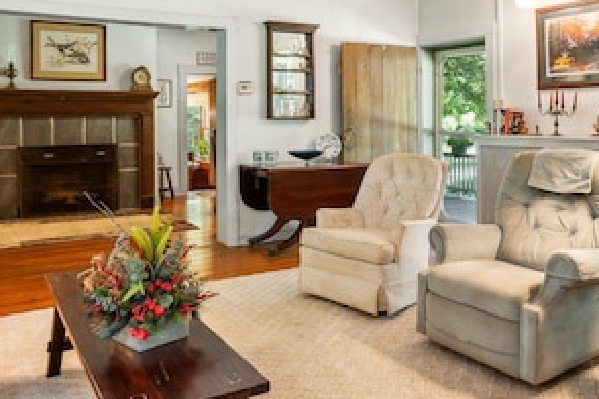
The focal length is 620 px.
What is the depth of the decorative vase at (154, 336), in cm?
188.6
